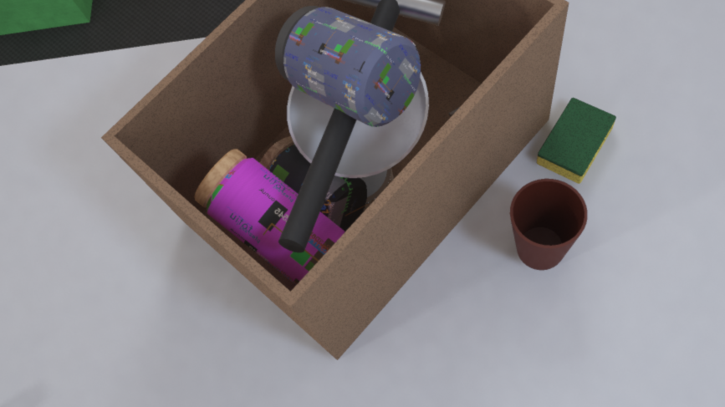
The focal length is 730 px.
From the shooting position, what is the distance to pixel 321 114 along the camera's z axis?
80.7 centimetres

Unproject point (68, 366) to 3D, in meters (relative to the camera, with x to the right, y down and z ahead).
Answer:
(-0.340, 0.189, 0.848)

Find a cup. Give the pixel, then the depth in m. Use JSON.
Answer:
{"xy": [546, 221], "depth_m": 0.814}

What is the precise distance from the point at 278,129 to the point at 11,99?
0.397 m

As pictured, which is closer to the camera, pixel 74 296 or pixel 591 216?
pixel 591 216

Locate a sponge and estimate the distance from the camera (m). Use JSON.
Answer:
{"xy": [575, 139], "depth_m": 0.839}

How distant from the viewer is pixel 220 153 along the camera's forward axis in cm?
85.3

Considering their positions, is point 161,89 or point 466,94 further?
point 466,94

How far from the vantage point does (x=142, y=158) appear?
29.56 inches

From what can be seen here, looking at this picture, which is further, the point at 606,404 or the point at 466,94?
the point at 466,94

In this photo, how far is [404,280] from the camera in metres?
0.819

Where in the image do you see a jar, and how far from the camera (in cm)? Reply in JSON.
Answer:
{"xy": [349, 63], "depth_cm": 65.8}

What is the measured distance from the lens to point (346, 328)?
75.9 centimetres

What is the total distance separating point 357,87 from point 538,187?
0.227 m

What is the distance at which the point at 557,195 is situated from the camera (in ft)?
2.497

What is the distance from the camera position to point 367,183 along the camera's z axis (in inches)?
33.19

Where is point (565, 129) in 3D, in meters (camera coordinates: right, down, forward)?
(0.234, -0.085, 0.846)

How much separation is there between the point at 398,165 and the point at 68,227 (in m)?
0.421

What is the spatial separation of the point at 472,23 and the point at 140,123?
376 mm

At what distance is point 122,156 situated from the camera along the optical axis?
68.8cm
